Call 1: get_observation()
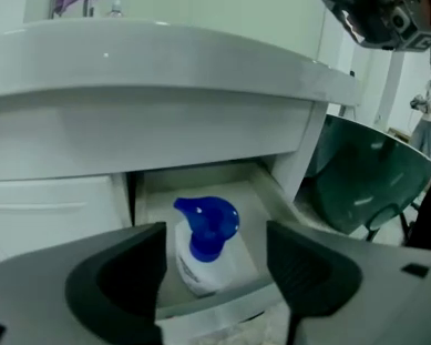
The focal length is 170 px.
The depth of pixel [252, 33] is 70 centimeters.
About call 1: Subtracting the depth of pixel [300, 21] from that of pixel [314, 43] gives 13 centimeters.
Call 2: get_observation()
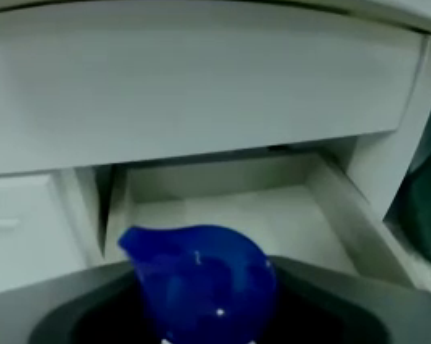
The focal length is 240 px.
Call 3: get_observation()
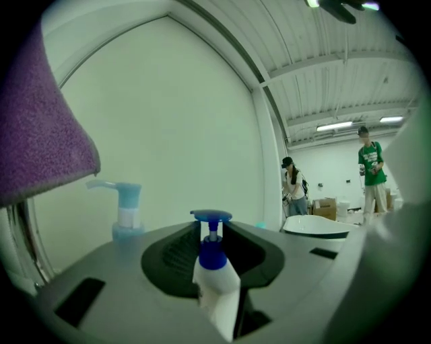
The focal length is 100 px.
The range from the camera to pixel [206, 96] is 53 centimeters.
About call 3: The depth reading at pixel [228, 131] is 67 centimeters.
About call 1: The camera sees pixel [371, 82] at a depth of 122 centimeters.
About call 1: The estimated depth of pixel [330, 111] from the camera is 106 centimeters.
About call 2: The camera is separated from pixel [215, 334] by 8 centimeters.
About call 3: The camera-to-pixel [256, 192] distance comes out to 90 centimeters.
